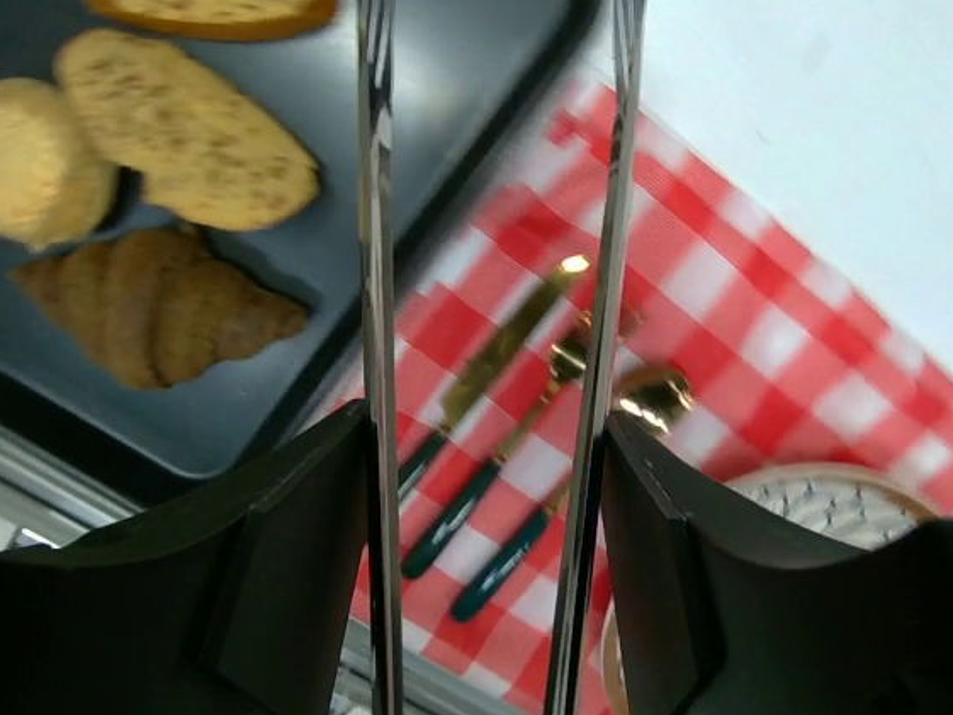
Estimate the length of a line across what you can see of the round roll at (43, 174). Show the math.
Real size ≈ 6.7 cm
Edge pixels: (43, 82), (43, 248)
Size in pixels = 248 − 82 = 166 px
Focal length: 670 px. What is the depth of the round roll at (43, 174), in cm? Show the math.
Distance from the camera = focal length × real size / size in pixels = 670 × 6.7 / 166 = 27.0 cm
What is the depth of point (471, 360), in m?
0.332
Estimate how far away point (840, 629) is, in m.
0.044
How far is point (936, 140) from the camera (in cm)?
32.2
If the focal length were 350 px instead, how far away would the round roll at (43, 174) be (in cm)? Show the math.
Distance from the camera = focal length × real size / size in pixels = 350 × 6.7 / 166 = 14.1 cm
